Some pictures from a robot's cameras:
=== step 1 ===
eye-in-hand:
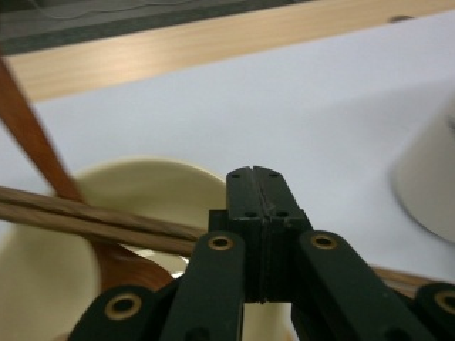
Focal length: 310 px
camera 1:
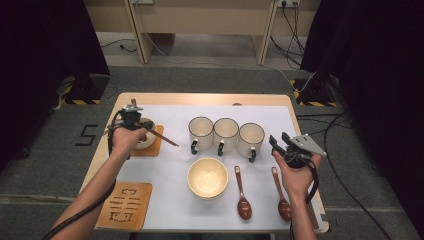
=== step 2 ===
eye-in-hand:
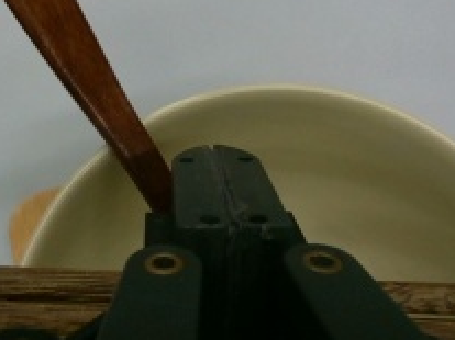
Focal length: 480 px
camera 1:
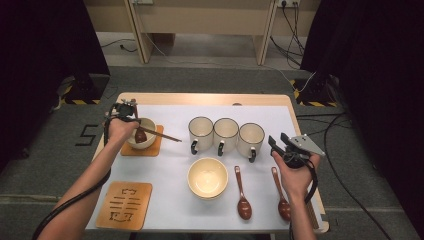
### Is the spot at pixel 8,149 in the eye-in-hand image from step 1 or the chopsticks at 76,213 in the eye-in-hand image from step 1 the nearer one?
chopsticks at 76,213 in the eye-in-hand image from step 1

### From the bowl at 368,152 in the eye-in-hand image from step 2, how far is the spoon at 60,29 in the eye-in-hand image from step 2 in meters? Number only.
0.083

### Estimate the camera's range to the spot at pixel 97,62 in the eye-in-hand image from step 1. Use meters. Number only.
0.316

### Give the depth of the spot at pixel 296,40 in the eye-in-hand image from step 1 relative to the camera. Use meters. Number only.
0.352

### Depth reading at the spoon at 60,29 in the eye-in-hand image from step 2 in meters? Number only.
0.102

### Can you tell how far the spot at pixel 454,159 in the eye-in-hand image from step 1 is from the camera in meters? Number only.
0.172

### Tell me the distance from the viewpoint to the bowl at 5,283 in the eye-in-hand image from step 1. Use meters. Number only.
0.127

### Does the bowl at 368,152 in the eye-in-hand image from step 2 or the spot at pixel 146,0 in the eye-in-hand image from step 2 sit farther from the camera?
spot at pixel 146,0 in the eye-in-hand image from step 2

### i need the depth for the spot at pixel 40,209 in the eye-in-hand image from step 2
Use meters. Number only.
0.173

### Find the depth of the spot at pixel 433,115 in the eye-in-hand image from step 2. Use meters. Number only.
0.199

